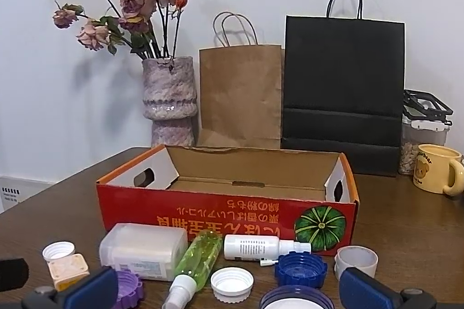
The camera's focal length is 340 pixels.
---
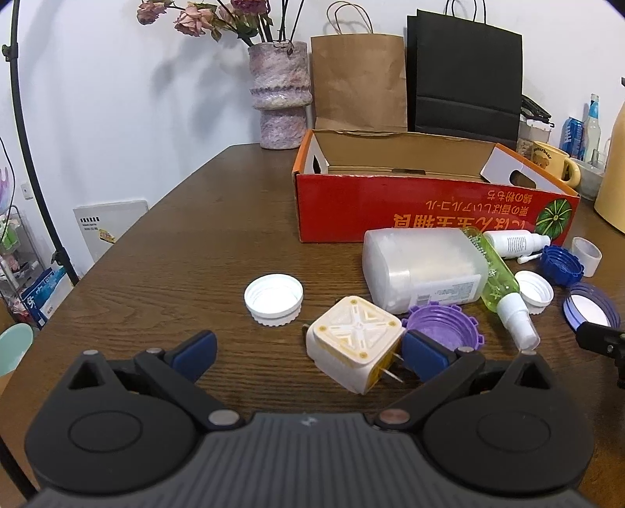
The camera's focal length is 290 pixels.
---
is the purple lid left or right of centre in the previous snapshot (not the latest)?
left
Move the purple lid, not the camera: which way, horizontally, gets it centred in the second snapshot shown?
left
